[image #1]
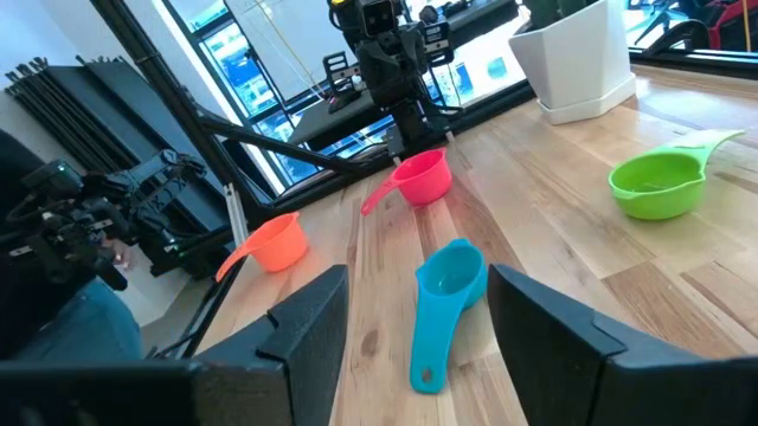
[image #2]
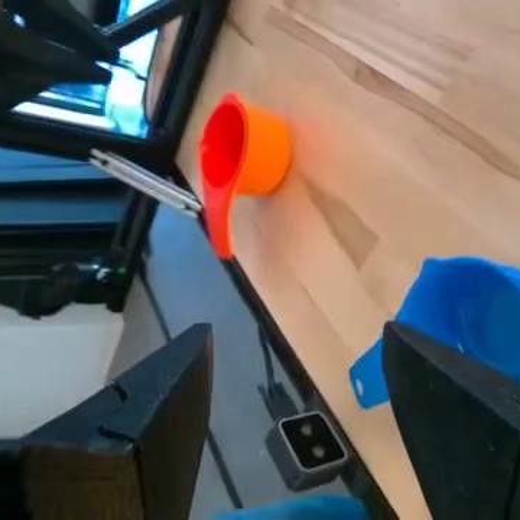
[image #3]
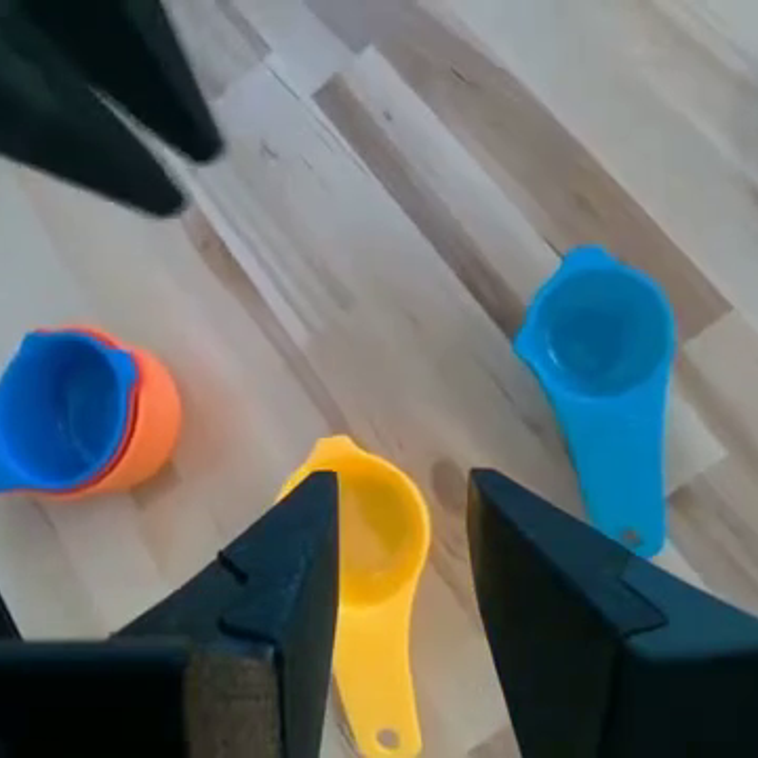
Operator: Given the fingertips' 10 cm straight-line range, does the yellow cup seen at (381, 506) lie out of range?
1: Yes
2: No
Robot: 1
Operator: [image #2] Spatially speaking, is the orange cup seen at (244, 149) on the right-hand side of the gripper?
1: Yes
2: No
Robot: 2
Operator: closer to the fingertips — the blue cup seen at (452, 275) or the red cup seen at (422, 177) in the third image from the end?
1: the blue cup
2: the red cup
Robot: 1
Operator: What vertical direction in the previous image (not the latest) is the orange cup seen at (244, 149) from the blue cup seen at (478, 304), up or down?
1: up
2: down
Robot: 1
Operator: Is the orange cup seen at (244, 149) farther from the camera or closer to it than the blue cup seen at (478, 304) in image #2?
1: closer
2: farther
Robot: 2
